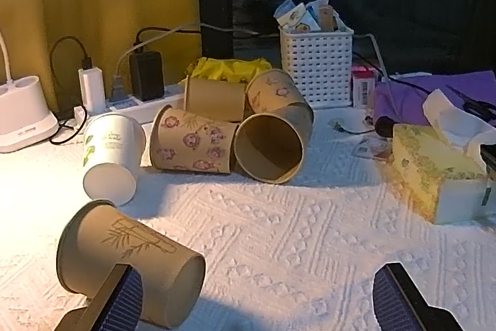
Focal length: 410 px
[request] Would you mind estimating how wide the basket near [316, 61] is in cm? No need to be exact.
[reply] 10 centimetres.
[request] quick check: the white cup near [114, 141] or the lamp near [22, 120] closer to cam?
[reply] The white cup.
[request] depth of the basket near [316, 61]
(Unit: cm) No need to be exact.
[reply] 56 centimetres.
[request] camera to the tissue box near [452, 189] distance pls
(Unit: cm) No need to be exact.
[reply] 32 centimetres.
